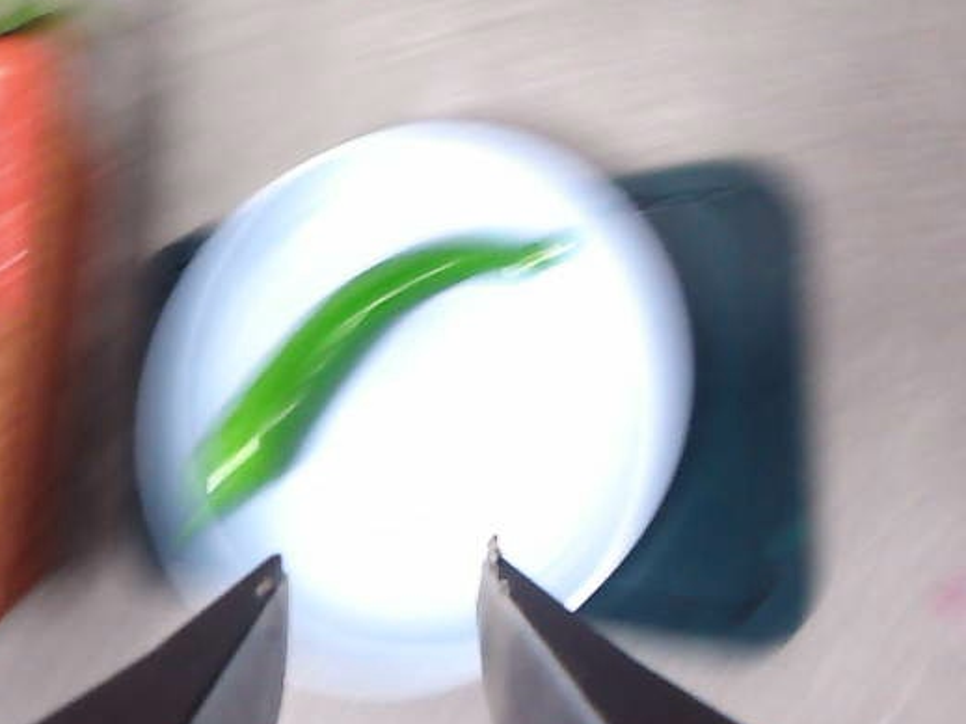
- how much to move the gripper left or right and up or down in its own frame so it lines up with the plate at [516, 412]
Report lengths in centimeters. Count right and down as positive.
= 4.7, 3.6
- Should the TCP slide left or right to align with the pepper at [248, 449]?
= left
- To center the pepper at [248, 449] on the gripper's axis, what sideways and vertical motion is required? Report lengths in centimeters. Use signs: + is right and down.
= -5.3, 5.7
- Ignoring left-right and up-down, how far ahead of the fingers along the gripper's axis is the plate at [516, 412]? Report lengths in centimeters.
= 17.7
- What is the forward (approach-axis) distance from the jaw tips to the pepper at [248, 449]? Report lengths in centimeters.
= 19.0
